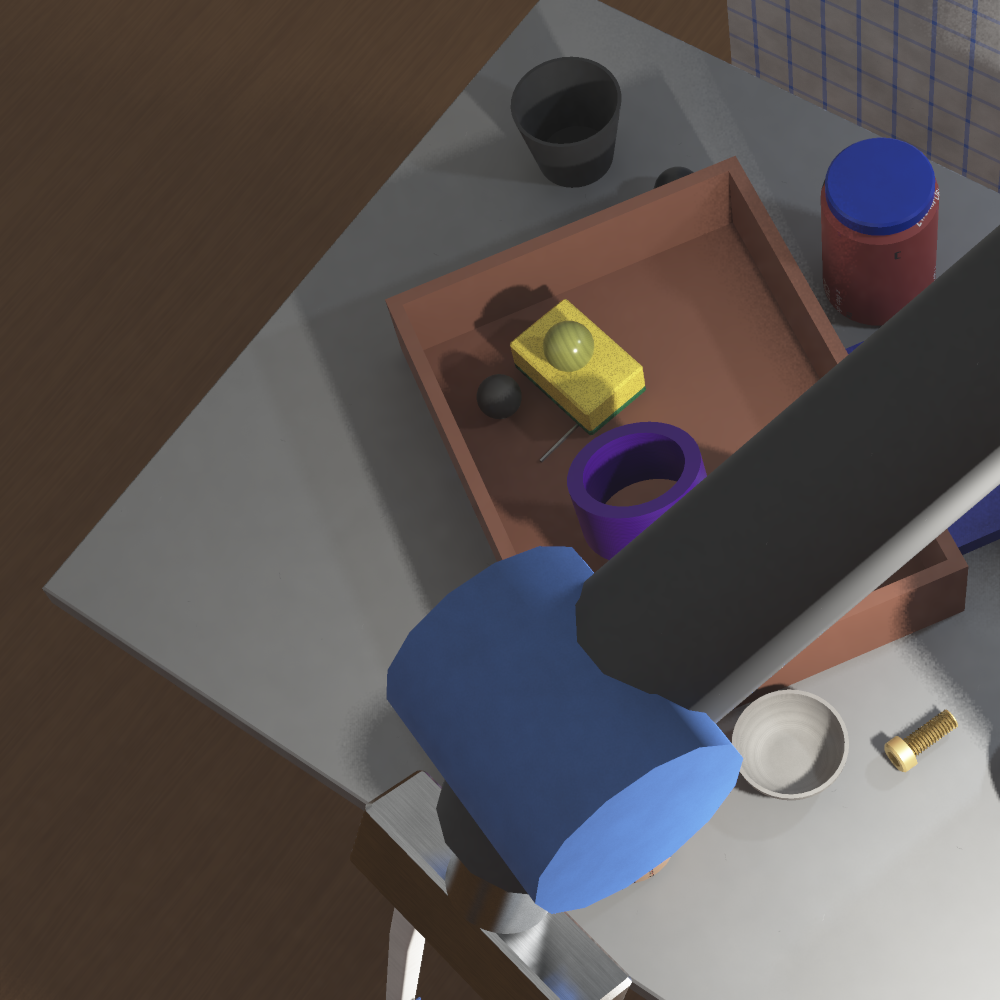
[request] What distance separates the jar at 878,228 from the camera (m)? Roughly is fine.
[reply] About 1.7 m.
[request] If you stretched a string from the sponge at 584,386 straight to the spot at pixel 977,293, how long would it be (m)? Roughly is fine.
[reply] I'd say 0.9 m.
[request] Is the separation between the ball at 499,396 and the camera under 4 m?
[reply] yes
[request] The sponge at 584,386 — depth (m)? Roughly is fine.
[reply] Roughly 1.8 m.
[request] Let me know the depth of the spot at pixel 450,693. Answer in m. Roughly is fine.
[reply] Roughly 1.0 m.
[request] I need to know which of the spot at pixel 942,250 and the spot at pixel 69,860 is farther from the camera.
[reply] The spot at pixel 69,860 is more distant.
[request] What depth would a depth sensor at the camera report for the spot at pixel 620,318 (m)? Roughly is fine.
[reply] 1.9 m, roughly.
